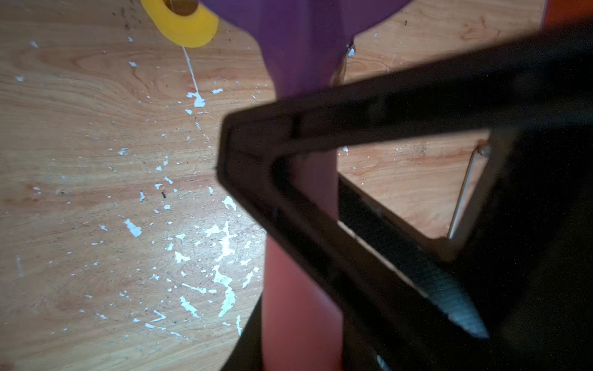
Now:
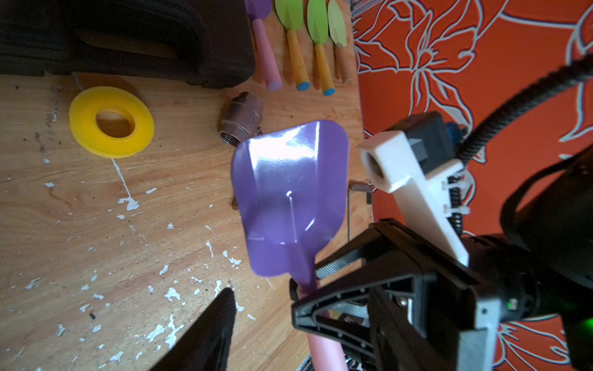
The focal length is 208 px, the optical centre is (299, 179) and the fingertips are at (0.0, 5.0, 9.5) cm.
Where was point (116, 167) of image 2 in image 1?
[187, 57]
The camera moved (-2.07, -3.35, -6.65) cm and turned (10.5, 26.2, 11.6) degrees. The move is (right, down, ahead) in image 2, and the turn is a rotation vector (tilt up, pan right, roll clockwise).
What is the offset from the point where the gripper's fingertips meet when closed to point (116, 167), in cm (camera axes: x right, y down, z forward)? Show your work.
Same point in image 1: (187, 57)
Lens distortion: small
With the camera's turn undone = (187, 57) rotated by (-10.5, -26.2, -11.6) degrees = (-1, 102)
Parallax in x = -1 - 116 = -117 px
Pixels from centre = -1 - 299 = -300 px
Depth = (focal length * move right - pixels from centre * move ahead) / parallax = (208 * (-2.07) - (-300) * (-6.65)) / (-117) = (-430.56 - 1995) / (-117) = -2425.56 / (-117) = 20.7 cm
Right of the camera = (x - centre x) * depth / focal length = (116 - 299) * 20.7 / 208 = -18.2 cm
Down from the camera = (y - centre y) * depth / focal length = (167 - 179) * 20.7 / 208 = -1.2 cm
From the fingertips = (right, down, depth) - fingertips = (-18.2, -1.2, 20.7) - (0.0, 5.0, 9.5) = (-18.2, -6.2, 11.2) cm
Is that point where the fingertips would close? no
